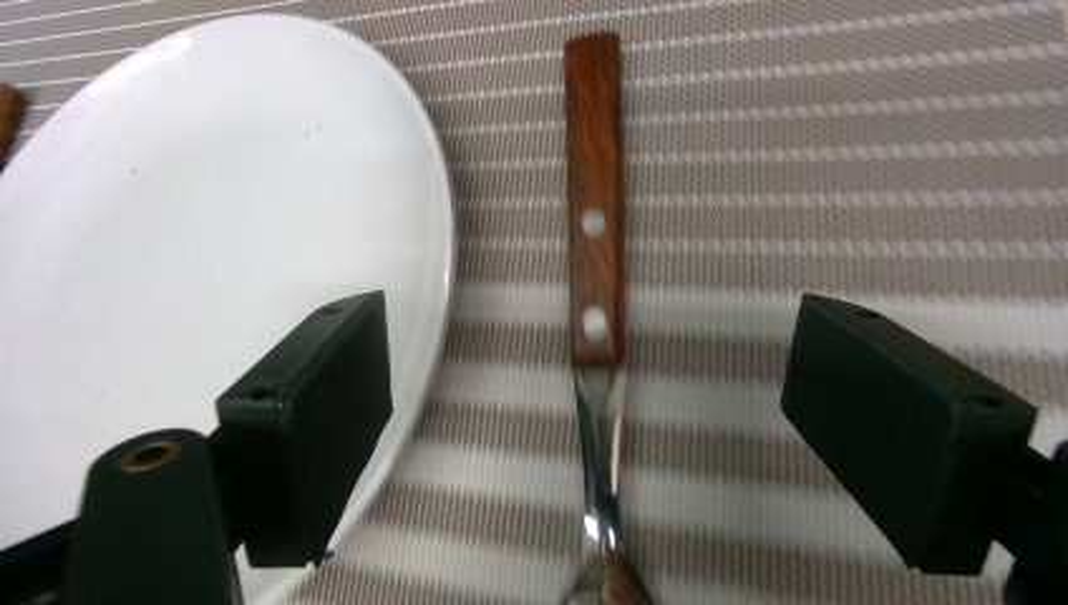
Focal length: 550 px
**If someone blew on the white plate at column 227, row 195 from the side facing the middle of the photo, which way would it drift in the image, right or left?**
left

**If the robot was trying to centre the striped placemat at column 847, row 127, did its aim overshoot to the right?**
no

